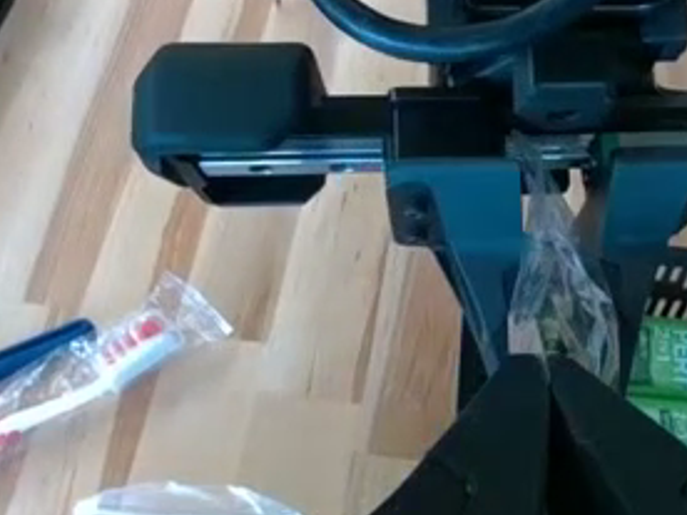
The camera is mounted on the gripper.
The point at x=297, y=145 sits 19.5 cm from the camera.
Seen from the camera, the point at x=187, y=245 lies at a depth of 40.3 cm.
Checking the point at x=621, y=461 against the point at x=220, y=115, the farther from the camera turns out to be the point at x=220, y=115.
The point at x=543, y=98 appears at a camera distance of 16.8 cm.
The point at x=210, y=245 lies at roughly 40.2 cm from the camera.
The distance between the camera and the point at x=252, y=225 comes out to 40.6 cm.
